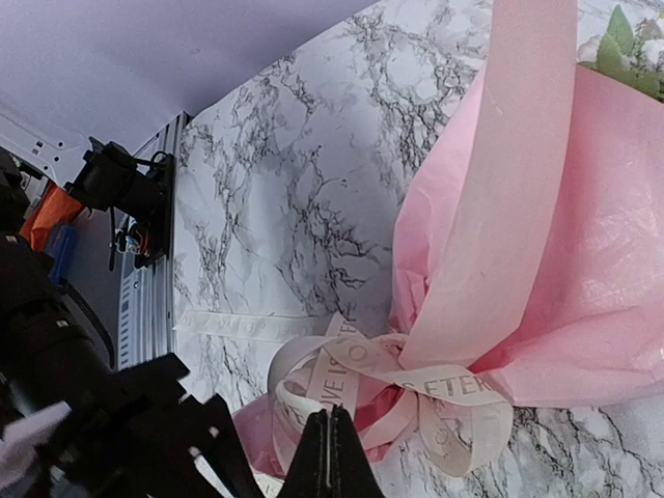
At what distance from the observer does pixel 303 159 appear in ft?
1.255

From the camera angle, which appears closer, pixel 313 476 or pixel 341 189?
pixel 313 476

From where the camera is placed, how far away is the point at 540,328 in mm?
190

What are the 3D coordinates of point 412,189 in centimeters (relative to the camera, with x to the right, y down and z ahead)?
(6.4, -4.1, 24.9)

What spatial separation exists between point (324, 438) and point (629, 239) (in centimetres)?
20.2

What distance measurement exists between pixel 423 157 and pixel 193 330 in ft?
0.943

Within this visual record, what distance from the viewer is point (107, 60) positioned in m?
0.487

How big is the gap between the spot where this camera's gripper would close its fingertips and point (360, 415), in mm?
81

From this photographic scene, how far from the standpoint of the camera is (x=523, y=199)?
11.2 centimetres

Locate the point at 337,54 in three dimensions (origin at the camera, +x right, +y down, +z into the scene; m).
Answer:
(0.020, -0.263, 0.444)

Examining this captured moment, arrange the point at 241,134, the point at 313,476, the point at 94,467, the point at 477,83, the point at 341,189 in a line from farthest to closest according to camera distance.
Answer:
the point at 241,134, the point at 341,189, the point at 477,83, the point at 94,467, the point at 313,476

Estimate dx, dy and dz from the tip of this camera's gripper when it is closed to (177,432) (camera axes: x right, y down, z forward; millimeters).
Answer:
(-55, 17, 20)

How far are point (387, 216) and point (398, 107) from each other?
130 mm

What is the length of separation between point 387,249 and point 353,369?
140 mm

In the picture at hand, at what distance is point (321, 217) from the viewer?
33.4 centimetres

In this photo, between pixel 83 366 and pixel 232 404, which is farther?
pixel 232 404

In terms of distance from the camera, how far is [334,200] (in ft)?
1.099

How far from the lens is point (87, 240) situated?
612 millimetres

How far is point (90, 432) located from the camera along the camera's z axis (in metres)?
0.097

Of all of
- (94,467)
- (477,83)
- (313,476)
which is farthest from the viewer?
(477,83)

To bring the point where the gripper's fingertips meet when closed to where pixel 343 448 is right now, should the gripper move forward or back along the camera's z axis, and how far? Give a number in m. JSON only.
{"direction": "back", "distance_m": 0.021}

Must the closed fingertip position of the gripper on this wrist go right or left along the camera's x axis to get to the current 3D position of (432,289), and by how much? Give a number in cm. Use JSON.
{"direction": "right", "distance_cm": 3.8}

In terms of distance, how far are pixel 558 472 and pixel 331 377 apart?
0.534 ft

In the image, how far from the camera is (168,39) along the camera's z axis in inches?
19.46

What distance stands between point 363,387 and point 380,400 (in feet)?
0.050

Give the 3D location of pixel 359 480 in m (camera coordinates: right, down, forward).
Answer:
(0.007, 0.047, 0.061)

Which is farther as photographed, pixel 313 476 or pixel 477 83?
pixel 477 83
